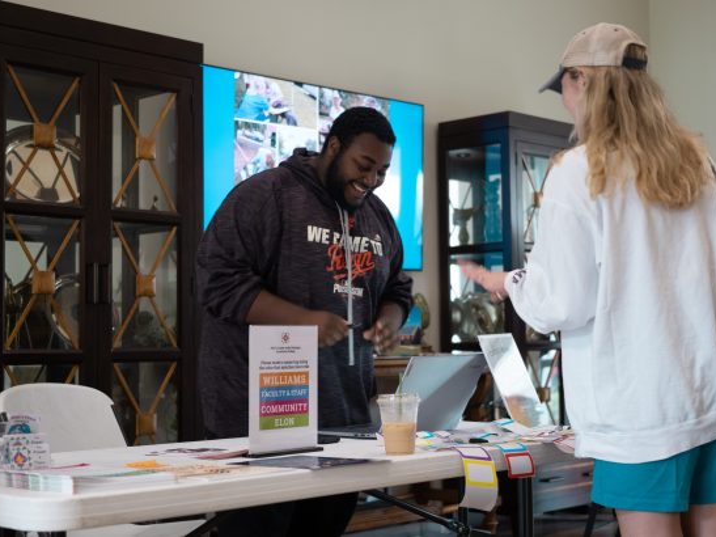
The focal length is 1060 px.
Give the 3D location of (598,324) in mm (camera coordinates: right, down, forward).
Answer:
(376, 87, 1649)

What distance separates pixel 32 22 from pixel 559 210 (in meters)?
2.28

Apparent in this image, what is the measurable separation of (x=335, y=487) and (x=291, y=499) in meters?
0.09

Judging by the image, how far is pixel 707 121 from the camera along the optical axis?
6.49 m

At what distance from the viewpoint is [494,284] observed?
74.7 inches

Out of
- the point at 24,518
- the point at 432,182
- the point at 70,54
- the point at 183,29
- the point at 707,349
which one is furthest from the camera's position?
the point at 432,182

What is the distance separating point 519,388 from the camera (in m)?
2.42

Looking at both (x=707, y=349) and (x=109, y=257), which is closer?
(x=707, y=349)

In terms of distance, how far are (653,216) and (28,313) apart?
2294mm

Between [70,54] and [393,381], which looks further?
[393,381]

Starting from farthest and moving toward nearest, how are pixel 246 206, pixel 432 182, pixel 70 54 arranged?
1. pixel 432 182
2. pixel 70 54
3. pixel 246 206

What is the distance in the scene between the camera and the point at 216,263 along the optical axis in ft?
7.71

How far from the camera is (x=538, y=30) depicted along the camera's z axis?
6.12 metres

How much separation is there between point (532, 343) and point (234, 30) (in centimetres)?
206

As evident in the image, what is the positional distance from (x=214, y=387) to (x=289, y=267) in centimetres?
31

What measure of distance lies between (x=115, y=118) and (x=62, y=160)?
250 mm

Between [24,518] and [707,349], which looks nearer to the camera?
[24,518]

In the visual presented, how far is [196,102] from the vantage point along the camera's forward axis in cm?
381

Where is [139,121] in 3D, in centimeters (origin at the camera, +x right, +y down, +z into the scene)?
(-75, -51, 368)

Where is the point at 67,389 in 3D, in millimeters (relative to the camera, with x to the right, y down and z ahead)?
(-683, 285, 2516)

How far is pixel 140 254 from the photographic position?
144 inches

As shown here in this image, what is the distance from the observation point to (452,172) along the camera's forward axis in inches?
211

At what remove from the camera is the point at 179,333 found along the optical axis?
3.72m
